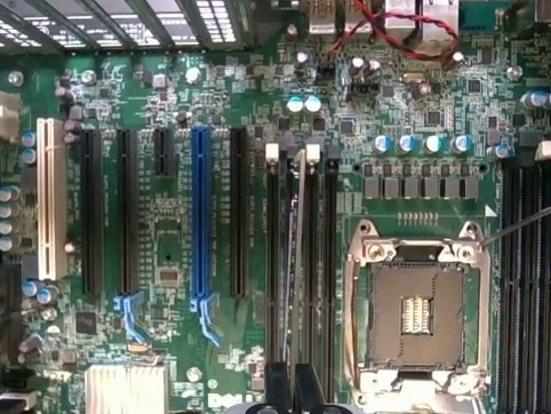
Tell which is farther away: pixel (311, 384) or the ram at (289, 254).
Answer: ram at (289, 254)
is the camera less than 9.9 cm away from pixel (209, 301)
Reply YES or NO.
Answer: NO
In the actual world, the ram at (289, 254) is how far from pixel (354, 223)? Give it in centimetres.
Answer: 3.9
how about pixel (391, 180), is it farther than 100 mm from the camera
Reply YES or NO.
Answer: YES
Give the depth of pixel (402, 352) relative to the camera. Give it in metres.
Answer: 0.247
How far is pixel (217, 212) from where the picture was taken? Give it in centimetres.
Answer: 24.7
